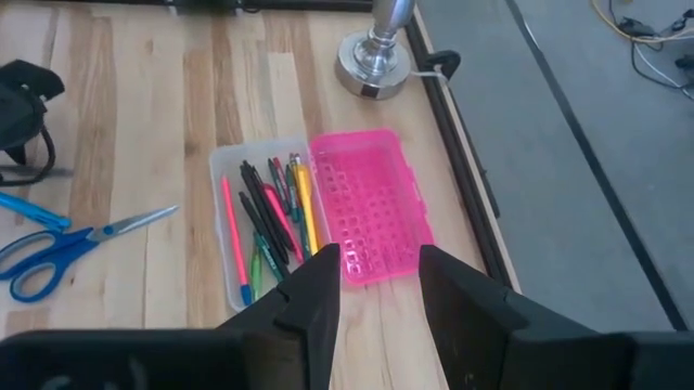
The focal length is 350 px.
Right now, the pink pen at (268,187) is 387 millimetres from the gripper tips.
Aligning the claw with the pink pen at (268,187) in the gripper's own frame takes 120 millimetres to the left and 99 millimetres down.
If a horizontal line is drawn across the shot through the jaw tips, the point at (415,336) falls below it.
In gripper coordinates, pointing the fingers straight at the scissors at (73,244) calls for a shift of 332 millimetres to the left and 138 millimetres down.
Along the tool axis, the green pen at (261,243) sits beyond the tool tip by 298 millimetres.
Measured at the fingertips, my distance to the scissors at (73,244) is 447 millimetres.
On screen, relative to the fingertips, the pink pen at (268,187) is higher.
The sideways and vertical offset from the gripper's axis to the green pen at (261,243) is 120 millimetres to the left and 153 millimetres down.
